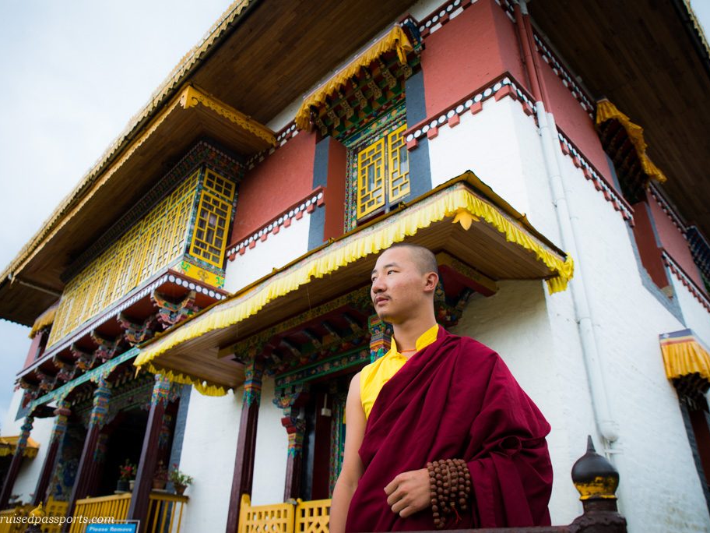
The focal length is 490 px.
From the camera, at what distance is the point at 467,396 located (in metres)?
1.45

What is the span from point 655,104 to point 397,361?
764cm

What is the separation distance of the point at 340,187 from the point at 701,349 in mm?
4768

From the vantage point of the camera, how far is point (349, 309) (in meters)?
4.51

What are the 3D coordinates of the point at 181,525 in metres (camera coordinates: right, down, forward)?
(-2.21, 3.28, 6.28)

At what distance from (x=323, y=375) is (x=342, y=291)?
1278 mm

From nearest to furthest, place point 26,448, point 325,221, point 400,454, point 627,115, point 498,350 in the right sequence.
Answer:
1. point 400,454
2. point 498,350
3. point 325,221
4. point 627,115
5. point 26,448

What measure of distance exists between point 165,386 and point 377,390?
5.29 metres

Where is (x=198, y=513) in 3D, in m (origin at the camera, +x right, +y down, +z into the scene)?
(-1.94, 3.06, 6.14)

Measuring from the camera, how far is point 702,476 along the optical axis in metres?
5.49

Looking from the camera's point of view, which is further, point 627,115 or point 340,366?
point 627,115

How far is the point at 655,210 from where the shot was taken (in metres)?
8.16

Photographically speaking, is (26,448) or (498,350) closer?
(498,350)

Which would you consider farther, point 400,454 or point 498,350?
point 498,350

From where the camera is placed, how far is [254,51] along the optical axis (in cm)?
733

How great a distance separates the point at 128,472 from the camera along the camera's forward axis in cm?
697

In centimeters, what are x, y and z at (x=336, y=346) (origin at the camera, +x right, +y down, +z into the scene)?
(-19, 82, 504)

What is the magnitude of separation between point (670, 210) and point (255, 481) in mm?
8282

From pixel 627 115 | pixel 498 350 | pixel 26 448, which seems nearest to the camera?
pixel 498 350

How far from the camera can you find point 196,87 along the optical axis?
7.36 m

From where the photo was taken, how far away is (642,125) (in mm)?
7858

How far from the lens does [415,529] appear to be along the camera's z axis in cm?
132

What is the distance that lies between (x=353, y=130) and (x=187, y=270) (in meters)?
3.10
